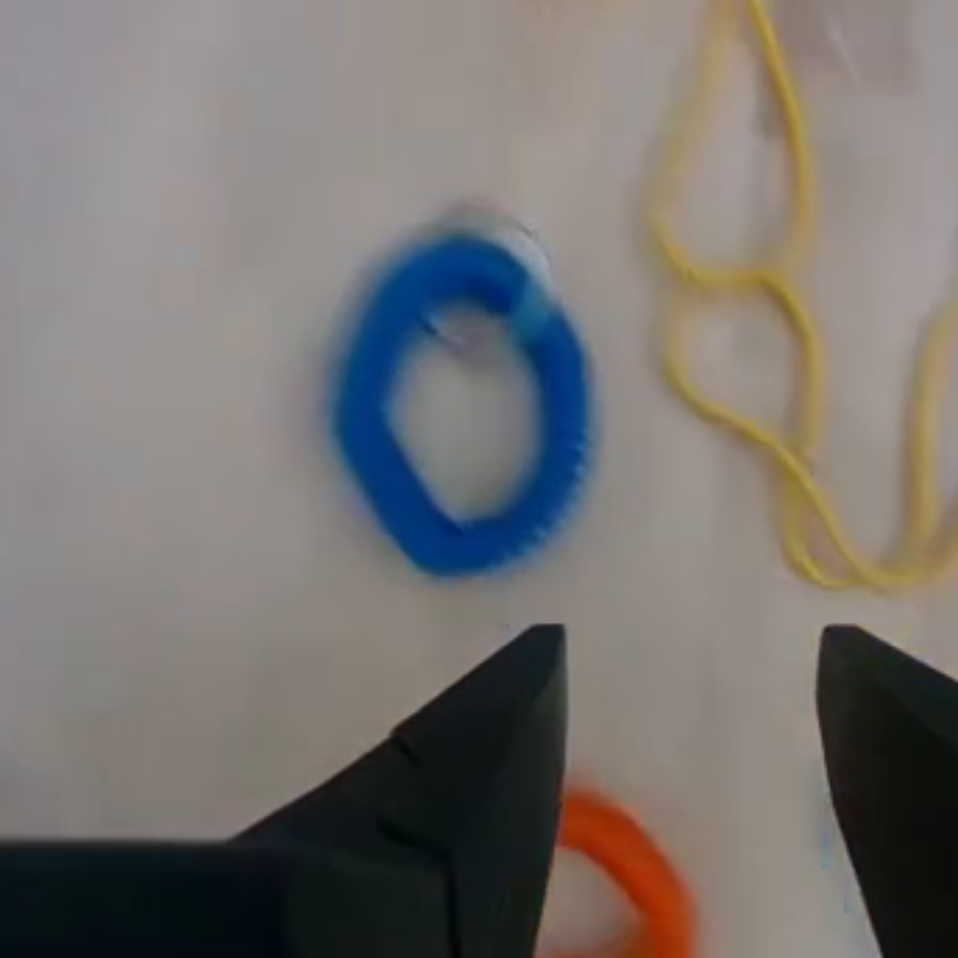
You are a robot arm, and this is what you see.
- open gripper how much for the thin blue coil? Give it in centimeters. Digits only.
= 4.5
